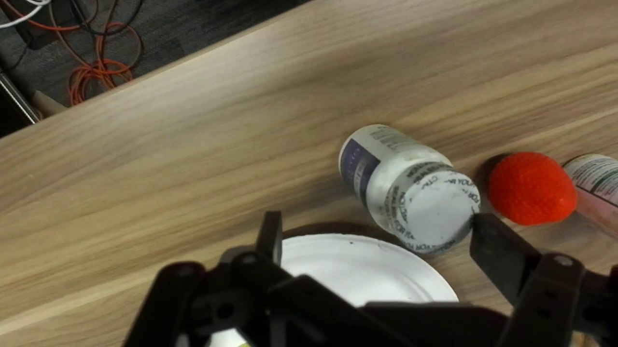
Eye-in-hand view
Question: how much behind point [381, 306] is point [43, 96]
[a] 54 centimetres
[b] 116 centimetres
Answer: b

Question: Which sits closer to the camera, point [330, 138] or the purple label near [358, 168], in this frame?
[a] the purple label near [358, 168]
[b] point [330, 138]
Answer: a

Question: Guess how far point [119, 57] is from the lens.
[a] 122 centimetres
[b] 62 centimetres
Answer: a

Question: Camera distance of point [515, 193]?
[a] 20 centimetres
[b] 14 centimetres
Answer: a

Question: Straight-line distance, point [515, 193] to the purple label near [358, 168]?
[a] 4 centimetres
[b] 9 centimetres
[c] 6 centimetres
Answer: b

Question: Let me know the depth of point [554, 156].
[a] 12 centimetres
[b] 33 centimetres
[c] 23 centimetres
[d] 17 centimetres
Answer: c

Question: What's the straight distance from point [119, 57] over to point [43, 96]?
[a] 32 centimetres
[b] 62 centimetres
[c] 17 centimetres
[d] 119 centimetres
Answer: a

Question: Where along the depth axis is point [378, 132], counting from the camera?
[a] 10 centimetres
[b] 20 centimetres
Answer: b

